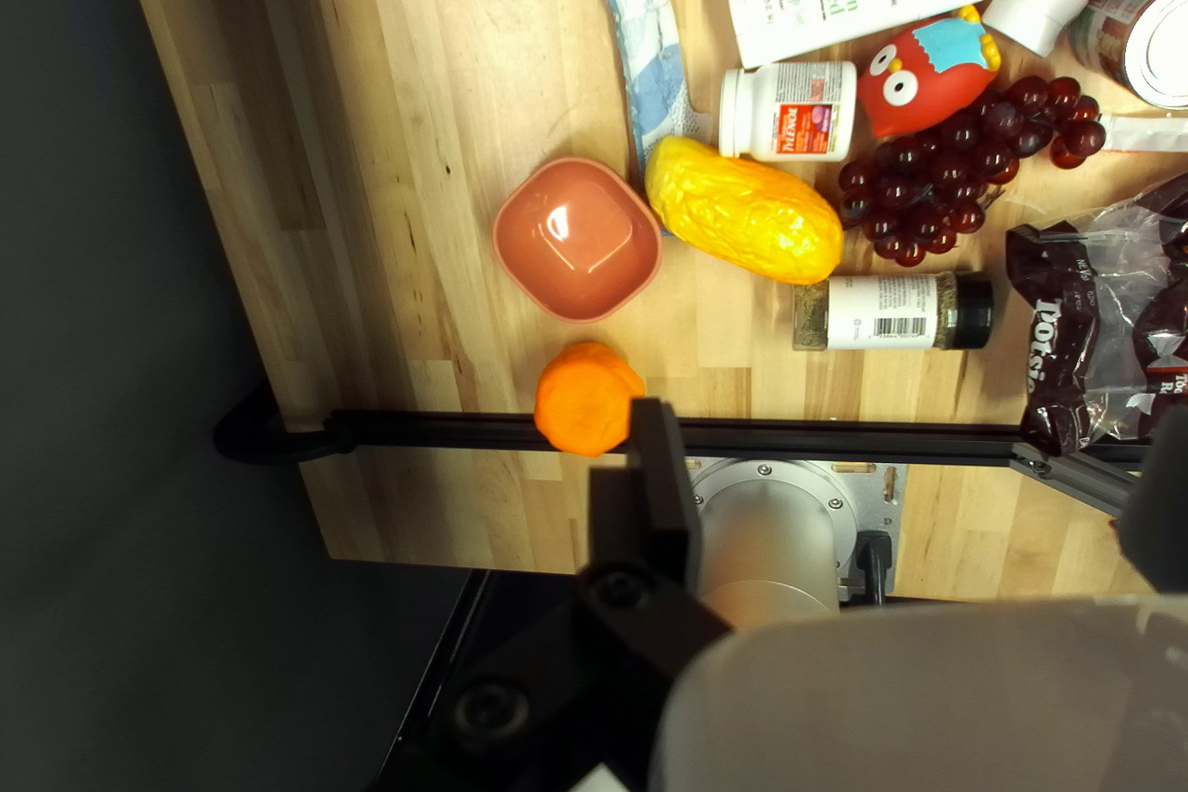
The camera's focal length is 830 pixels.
If the gripper is at the image centre, which way, right or left, must it move in the image to get away from the spice jar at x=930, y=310?

left

Suppose the arm on whichever side of the frame is closer handles the spice jar. Is that the right-side arm?

yes

